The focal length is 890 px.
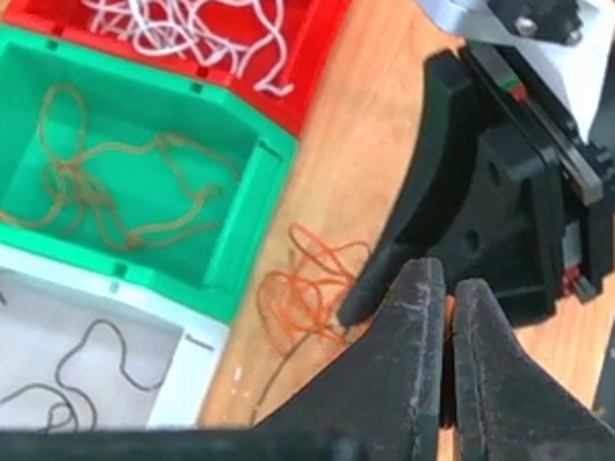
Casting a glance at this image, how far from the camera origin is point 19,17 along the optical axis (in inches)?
21.30

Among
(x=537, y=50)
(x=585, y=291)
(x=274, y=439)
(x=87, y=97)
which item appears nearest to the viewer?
(x=274, y=439)

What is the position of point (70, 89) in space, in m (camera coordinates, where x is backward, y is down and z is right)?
(-0.569, -0.087, -0.142)

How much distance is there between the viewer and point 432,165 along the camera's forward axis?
312mm

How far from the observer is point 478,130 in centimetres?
30.1

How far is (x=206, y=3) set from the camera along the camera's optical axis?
60.8 centimetres

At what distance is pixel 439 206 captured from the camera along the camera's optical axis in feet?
1.060

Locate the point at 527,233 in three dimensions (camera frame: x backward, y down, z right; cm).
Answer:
(-29.5, 0.1, 7.5)

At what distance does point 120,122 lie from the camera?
597 millimetres

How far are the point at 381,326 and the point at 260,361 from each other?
0.448 metres

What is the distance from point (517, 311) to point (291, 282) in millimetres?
245

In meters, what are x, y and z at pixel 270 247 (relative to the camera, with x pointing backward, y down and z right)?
(-0.575, 0.010, -0.021)

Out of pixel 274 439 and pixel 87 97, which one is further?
pixel 87 97

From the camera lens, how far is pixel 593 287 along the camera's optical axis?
322 millimetres

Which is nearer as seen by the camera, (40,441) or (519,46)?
(40,441)

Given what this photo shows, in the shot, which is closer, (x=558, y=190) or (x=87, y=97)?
(x=558, y=190)

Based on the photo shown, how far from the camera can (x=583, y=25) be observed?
248mm

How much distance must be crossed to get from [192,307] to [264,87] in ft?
0.491

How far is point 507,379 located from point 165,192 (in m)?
0.505

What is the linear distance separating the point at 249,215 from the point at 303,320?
75 millimetres

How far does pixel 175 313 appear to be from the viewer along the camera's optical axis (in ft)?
1.660

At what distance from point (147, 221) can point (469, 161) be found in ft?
1.027

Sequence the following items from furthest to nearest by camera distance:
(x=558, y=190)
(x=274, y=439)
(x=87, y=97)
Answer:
(x=87, y=97), (x=558, y=190), (x=274, y=439)
